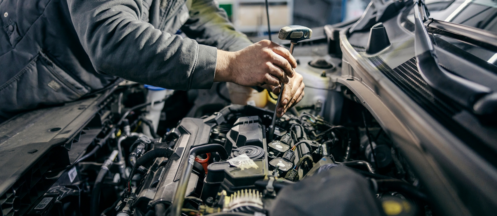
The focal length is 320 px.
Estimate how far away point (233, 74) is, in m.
0.83
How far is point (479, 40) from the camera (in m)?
0.66
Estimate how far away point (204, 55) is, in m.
0.80
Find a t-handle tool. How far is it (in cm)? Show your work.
Location: (293, 39)
Edges: (269, 139), (297, 25)
Apparent span = √((297 - 269)² + (139 - 25)²) = 117 px
Real span ≈ 30.0 cm
Depth = focal length · real span / apparent span = 320 · 30.0 / 117 = 82.1 cm
